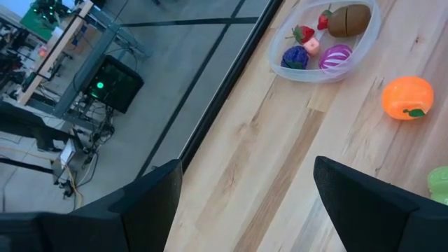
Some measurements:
If the arm must grab whichever item is horizontally nearer the left edge of the image, which does it take, the orange toy fruit seen at x=408, y=93 or the red strawberry seen at x=302, y=31?
The red strawberry.
Going to the orange toy fruit seen at x=408, y=93 and then back again, does the gripper move leftward first, in the camera's view?
No.
Would the camera flash's light be weaker by the time it reached the red strawberry seen at x=302, y=31 than at the light green ridged toy fruit seen at x=437, y=177?
Yes.
Someone told to hand over the right one of the red strawberry seen at x=302, y=31 and the light green ridged toy fruit seen at x=437, y=177, as seen in this photo, gives the red strawberry seen at x=302, y=31. Was that wrong?
Yes.
If you crop this photo from the top edge downward, is the light green ridged toy fruit seen at x=437, y=177 the last of the two to be cut away, compared with the red strawberry seen at x=302, y=31?
Yes.
Which side should I shove the light green ridged toy fruit seen at x=437, y=177 from, left or right, so it slides out of the frame across the more distant side edge?
Right.
